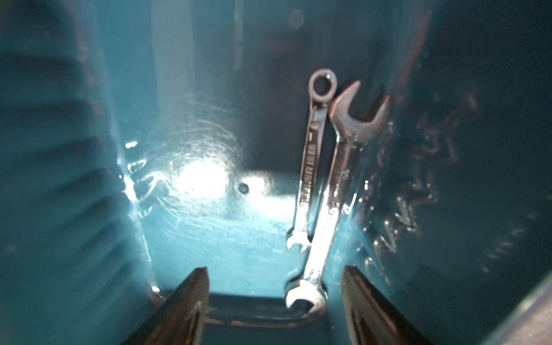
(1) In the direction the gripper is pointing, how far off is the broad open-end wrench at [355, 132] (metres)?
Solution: ~0.028 m
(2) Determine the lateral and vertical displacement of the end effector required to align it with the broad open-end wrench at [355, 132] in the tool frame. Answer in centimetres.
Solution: 3.9 cm to the right and 6.1 cm up
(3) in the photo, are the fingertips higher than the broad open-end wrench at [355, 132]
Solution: no
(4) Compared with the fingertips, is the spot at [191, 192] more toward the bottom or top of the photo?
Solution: top
